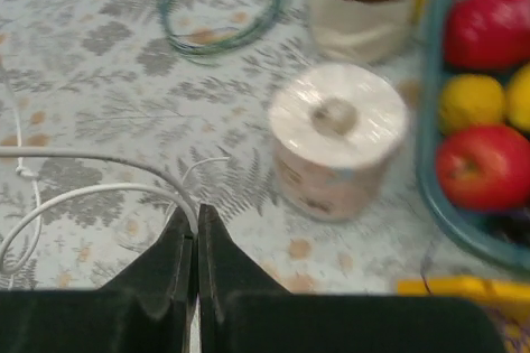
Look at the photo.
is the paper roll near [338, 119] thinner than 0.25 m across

yes

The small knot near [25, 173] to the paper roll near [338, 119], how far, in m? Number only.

0.381

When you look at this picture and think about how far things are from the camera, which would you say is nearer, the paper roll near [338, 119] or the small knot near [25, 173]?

paper roll

